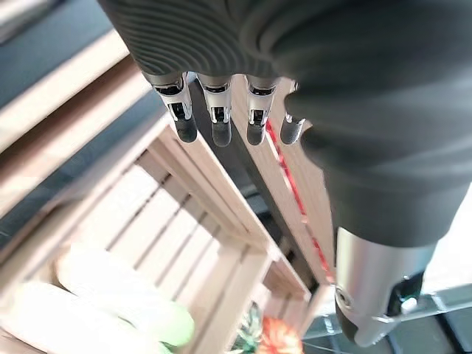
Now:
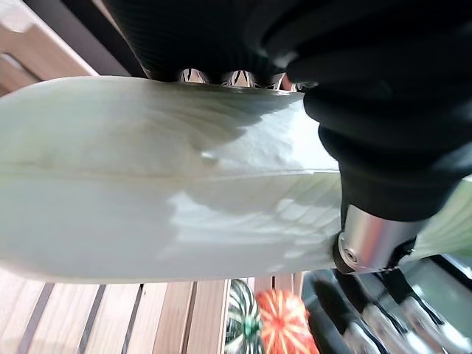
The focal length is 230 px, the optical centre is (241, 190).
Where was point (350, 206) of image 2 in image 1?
on the gripper
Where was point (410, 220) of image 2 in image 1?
on the gripper
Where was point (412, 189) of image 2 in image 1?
on the gripper
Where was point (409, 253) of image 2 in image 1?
on the gripper
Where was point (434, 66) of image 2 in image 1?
on the gripper
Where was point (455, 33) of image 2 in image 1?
on the gripper
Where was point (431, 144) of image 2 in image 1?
on the gripper
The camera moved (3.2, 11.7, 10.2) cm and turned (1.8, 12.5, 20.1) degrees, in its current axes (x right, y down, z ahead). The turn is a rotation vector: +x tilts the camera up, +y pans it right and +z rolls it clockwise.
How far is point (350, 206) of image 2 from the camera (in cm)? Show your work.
Match in image 1: it moves with the camera, so can't triangulate
Depth by eye: about 8.2 cm
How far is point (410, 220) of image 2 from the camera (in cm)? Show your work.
Match in image 1: it moves with the camera, so can't triangulate
Depth by eye: about 7.5 cm
